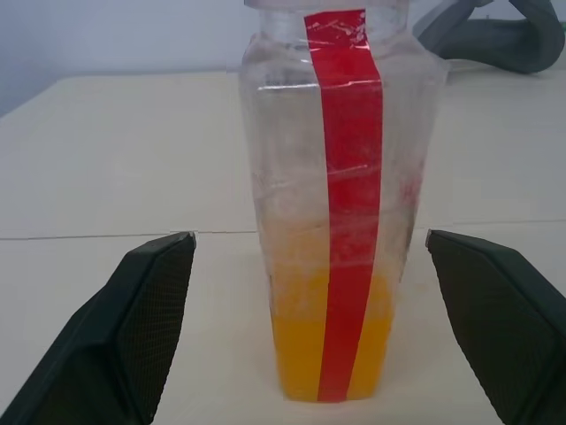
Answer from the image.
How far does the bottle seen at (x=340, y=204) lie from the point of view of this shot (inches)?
3.6 inches
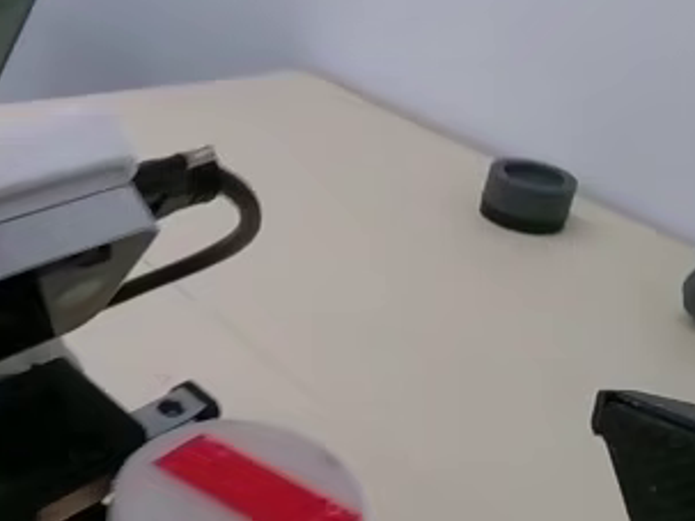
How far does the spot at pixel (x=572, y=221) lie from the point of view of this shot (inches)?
26.2 inches
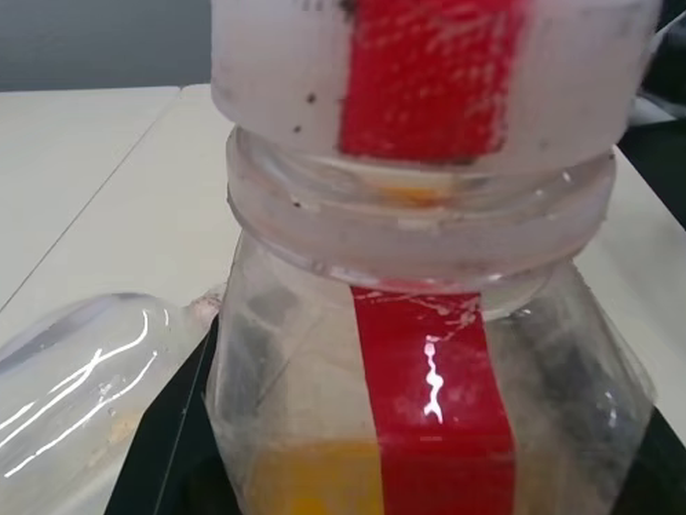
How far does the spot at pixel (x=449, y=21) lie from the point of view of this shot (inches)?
2.5 inches
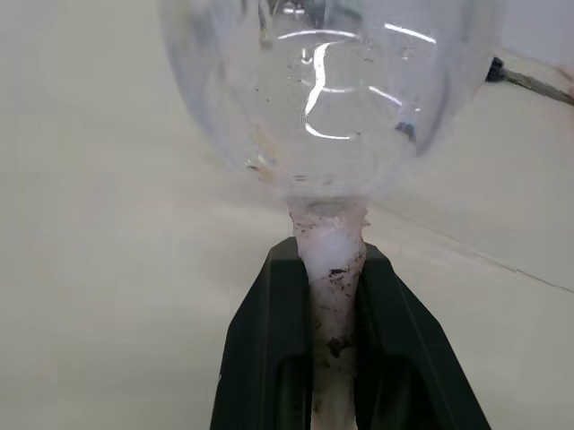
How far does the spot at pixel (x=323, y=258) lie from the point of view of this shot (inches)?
2.8 inches
